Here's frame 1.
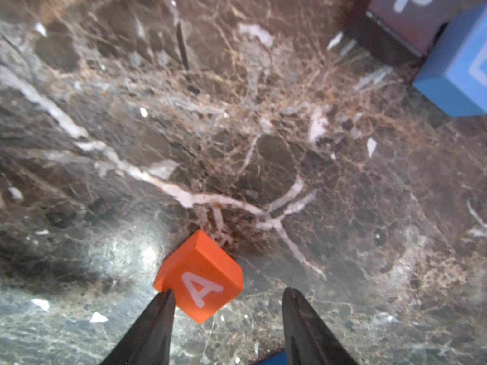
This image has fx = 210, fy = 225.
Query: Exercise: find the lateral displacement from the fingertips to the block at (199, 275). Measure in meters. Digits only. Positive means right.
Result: -0.012
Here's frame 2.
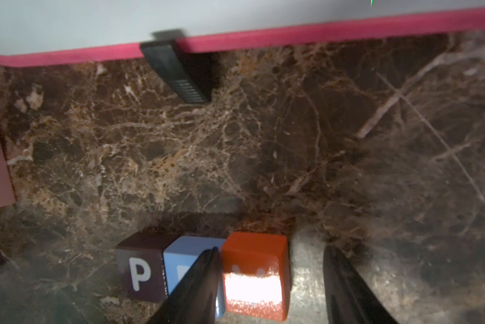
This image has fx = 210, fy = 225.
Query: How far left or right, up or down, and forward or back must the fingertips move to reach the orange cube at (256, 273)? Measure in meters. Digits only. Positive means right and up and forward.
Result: (-0.006, -0.003, -0.003)
